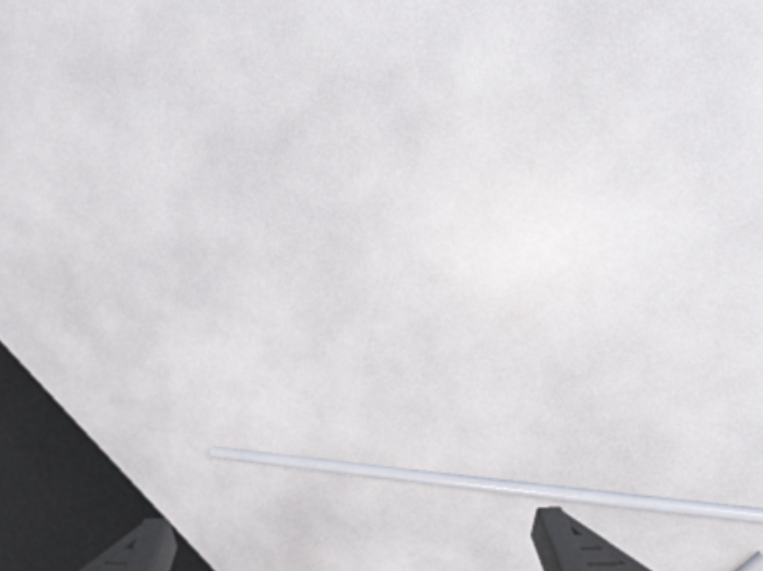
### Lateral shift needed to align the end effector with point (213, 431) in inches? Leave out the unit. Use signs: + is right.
-2.6

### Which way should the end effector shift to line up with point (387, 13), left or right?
right

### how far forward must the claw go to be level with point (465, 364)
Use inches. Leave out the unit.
4.0

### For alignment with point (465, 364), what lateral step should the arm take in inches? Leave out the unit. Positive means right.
1.9

